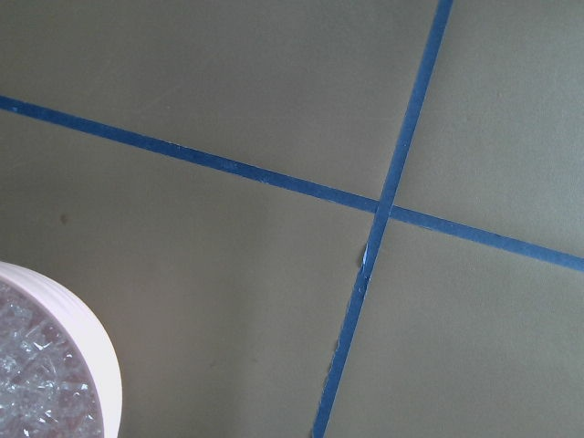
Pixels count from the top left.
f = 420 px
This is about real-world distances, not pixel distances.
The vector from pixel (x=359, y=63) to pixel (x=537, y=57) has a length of 13.4 centimeters.
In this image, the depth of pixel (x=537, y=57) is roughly 31.7 centimeters.
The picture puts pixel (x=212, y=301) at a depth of 32.6 centimeters.
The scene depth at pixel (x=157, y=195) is 32.2 centimeters.
